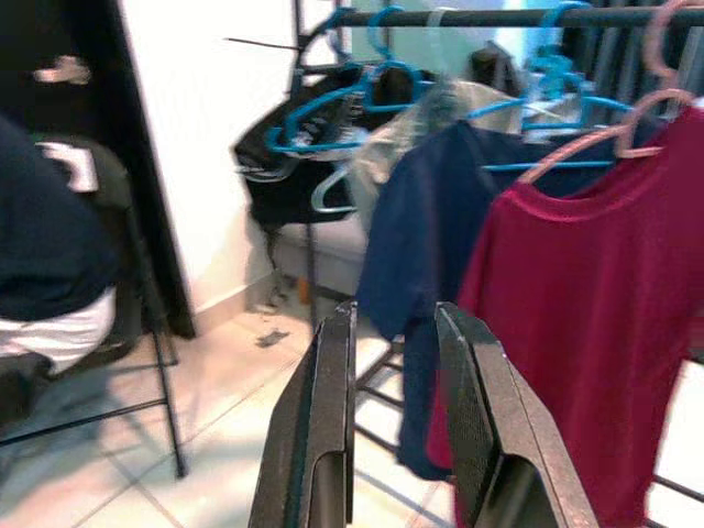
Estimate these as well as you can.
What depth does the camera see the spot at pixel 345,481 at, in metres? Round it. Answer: 0.07 m
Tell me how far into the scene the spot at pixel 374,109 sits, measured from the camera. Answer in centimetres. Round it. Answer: 56 cm
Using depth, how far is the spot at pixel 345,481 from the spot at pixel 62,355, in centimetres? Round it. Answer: 86 cm
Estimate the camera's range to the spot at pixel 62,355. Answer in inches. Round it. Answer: 30 in
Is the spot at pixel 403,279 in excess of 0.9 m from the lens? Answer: No
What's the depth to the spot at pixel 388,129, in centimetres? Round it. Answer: 46 cm
